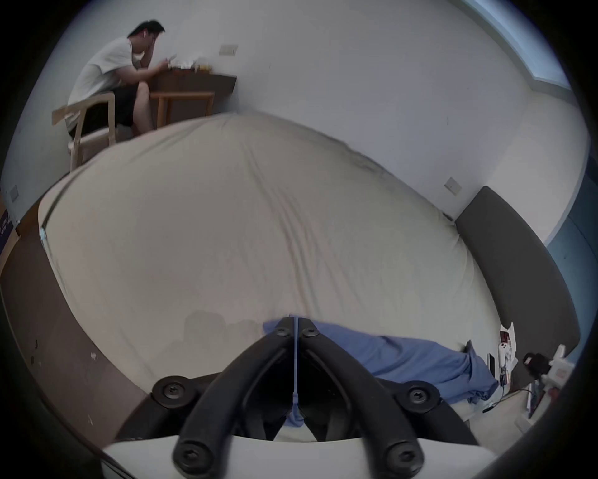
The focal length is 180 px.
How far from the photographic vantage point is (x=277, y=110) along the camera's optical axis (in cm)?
112.7

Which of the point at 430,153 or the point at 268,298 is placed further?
the point at 430,153

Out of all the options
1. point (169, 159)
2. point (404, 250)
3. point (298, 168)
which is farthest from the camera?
point (298, 168)

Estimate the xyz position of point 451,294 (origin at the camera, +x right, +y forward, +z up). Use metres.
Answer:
(0.519, 0.439, -0.186)

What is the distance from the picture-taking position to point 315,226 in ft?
1.294

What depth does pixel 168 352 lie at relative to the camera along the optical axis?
146 mm

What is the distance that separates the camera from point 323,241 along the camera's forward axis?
371 mm

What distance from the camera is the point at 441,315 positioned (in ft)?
1.166

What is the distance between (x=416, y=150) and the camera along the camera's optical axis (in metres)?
1.049

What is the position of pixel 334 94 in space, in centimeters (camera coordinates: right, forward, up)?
(24.9, 96.3, 102.6)

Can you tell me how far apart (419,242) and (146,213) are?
814mm

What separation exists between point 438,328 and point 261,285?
1.438 ft

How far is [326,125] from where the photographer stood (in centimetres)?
112.9

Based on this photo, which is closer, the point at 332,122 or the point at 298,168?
the point at 298,168

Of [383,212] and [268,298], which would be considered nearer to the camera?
[268,298]

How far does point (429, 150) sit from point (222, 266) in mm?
1530

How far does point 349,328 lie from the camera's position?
0.256 metres

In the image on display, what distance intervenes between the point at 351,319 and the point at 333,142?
119.7 centimetres

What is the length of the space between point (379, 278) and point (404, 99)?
130.1cm

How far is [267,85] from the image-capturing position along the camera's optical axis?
3.281 feet

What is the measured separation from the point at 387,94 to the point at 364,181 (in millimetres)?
798

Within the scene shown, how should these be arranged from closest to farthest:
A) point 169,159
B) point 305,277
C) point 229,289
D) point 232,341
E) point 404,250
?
point 232,341 → point 229,289 → point 305,277 → point 169,159 → point 404,250

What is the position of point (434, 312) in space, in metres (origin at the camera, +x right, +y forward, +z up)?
(0.353, 0.350, -0.189)
